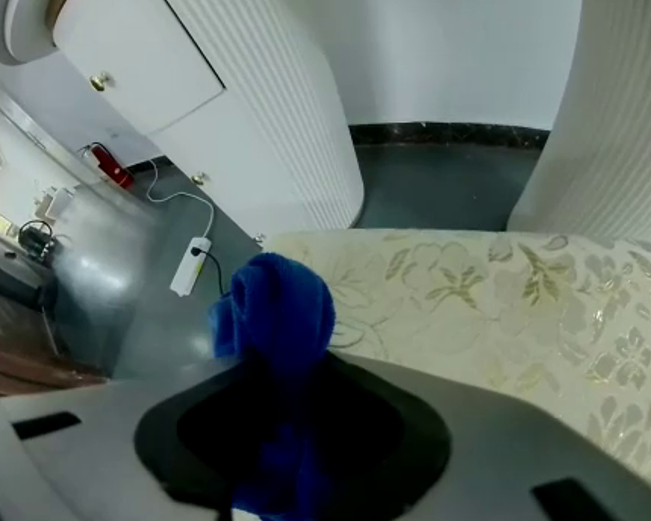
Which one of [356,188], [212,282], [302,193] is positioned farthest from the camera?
[212,282]

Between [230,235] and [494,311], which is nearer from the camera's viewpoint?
[494,311]

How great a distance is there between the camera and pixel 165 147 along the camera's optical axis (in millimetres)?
306

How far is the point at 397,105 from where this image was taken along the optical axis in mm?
624

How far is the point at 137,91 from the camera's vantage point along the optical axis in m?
0.193

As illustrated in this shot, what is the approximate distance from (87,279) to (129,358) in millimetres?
874

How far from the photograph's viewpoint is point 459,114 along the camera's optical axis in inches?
23.28

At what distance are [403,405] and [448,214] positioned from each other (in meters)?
0.655

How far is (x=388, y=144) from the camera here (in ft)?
2.540

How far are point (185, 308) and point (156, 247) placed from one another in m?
0.425

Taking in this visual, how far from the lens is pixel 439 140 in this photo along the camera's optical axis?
69.8 cm

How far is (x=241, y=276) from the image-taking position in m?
0.095

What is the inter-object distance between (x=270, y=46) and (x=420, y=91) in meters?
0.541

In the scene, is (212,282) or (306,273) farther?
(212,282)

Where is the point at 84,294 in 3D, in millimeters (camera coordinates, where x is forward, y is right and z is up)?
(999, -1532, -266)

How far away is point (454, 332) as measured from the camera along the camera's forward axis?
109 millimetres

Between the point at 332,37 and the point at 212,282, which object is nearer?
the point at 332,37

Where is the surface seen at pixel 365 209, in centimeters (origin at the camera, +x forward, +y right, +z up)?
(69.1, 12.5, 15.4)

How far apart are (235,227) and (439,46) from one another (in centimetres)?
87.4

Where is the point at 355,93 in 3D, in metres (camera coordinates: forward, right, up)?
(0.618, 0.108, 0.525)

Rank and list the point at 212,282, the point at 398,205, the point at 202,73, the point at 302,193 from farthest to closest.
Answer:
the point at 212,282, the point at 398,205, the point at 302,193, the point at 202,73

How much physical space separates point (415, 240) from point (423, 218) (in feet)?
1.787

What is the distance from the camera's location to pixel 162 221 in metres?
0.980
